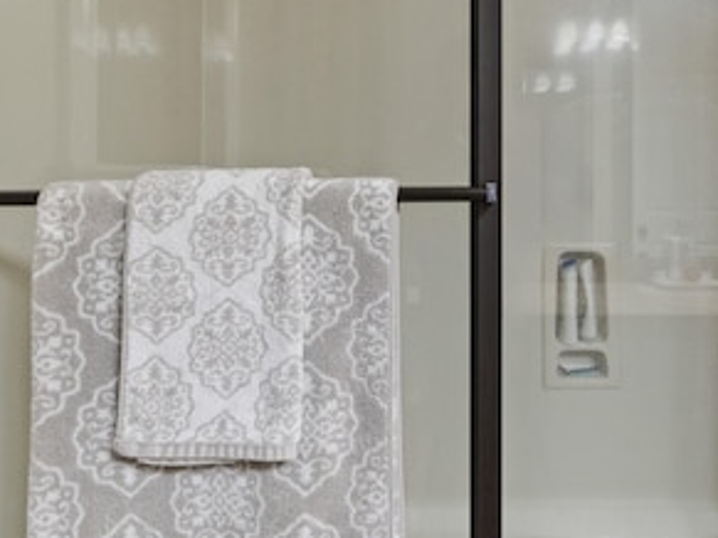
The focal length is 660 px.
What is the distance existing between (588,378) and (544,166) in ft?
1.42

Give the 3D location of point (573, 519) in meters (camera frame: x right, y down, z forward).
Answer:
(0.43, 0.49, 1.32)

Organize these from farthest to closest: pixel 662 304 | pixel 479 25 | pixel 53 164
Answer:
1. pixel 662 304
2. pixel 53 164
3. pixel 479 25

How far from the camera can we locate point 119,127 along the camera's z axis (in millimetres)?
1176

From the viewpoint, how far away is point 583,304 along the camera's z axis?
4.17 feet

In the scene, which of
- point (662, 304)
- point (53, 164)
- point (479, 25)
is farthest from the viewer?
point (662, 304)

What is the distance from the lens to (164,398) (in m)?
0.79

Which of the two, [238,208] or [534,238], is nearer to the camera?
[238,208]

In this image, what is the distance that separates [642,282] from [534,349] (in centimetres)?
25

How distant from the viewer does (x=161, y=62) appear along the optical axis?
4.26 ft

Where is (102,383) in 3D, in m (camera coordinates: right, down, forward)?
(-0.28, 0.12, 0.83)

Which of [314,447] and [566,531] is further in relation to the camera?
[566,531]

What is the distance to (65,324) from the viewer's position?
0.83 meters

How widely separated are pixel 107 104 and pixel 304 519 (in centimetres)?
75

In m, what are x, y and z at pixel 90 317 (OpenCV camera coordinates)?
(-0.29, 0.05, 0.83)

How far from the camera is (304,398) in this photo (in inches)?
30.4

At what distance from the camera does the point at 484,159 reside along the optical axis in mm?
751

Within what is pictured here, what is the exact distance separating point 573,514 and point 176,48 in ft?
3.95

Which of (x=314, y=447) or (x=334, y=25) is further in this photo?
(x=334, y=25)

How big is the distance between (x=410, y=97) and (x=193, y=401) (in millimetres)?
743

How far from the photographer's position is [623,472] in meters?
1.30

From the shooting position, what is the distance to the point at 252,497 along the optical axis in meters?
0.80

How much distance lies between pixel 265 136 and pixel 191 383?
674mm
